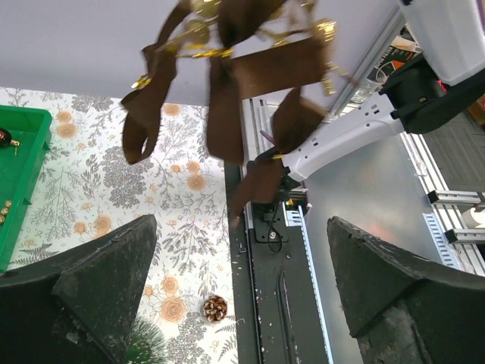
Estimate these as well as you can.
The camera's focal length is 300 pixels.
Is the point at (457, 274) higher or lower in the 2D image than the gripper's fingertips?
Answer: lower
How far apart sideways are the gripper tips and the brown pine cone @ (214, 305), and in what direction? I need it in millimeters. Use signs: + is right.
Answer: -47
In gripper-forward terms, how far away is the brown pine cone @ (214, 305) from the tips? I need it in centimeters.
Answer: 8.5
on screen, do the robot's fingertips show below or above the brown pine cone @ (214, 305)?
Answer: above
